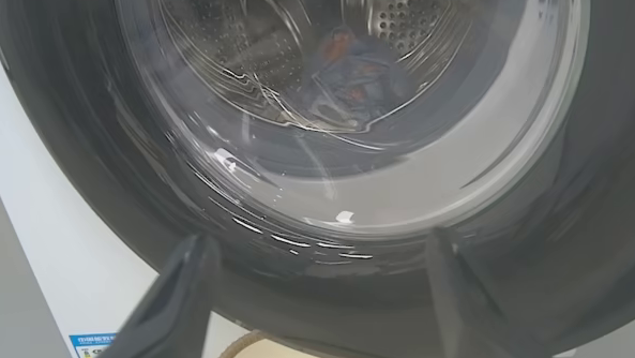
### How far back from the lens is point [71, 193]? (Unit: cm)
Around 44.1 cm.

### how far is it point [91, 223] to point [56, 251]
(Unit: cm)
About 5.0 cm apart.

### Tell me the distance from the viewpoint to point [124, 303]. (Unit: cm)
Depth: 51.3 cm.

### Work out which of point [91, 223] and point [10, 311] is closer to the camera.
Going with point [91, 223].

